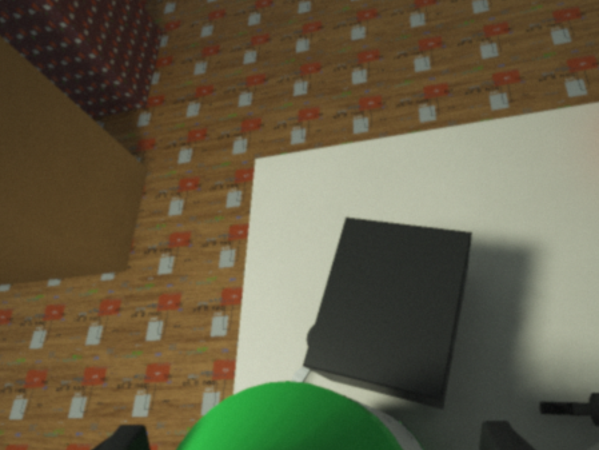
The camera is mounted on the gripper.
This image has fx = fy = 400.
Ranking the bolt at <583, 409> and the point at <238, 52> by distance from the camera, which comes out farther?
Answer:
The point at <238, 52>
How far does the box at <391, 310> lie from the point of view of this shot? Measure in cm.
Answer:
16.5 cm
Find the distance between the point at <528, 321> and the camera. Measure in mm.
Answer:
188 mm
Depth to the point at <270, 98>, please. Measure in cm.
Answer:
138.9 cm
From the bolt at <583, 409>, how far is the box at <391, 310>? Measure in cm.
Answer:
9.6 cm
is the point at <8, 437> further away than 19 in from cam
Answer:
Yes
